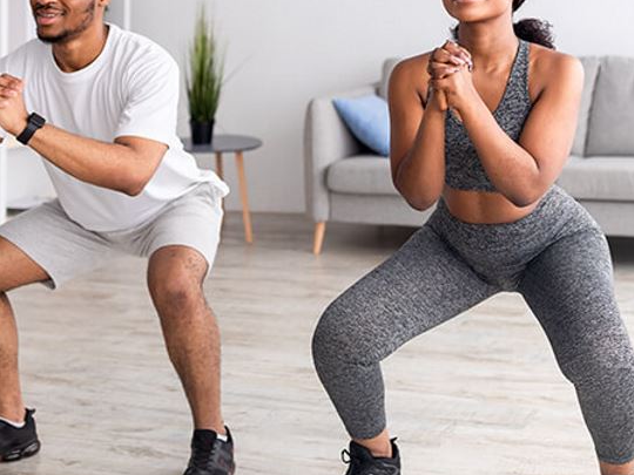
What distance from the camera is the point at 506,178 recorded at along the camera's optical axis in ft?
8.85

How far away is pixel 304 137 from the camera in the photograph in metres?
5.85

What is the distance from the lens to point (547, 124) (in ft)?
9.11

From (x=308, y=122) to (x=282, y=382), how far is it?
1.99 m

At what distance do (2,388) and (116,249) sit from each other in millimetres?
386

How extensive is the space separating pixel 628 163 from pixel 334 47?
158 cm

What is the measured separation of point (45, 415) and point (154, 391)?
1.08 feet

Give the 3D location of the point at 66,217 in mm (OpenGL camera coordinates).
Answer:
(-540, 43, -3302)

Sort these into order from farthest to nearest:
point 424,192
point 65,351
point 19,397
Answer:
point 65,351, point 19,397, point 424,192

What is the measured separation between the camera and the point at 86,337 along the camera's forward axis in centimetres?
447

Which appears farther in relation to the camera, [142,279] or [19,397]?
[142,279]

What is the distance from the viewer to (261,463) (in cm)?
330

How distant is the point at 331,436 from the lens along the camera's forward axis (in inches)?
138

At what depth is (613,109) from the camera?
19.6 feet

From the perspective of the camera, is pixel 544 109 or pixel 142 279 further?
pixel 142 279

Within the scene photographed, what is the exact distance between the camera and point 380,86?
6349 millimetres

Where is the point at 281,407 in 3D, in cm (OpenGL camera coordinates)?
(-9, -41, -374)

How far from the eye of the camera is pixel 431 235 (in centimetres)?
300

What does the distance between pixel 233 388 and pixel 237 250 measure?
6.75 feet

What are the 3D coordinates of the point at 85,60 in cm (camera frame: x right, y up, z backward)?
(-48, 37, -318)

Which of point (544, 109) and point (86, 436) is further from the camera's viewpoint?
point (86, 436)

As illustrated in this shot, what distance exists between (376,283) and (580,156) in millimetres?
3162

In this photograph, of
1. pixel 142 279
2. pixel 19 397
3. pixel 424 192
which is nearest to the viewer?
pixel 424 192
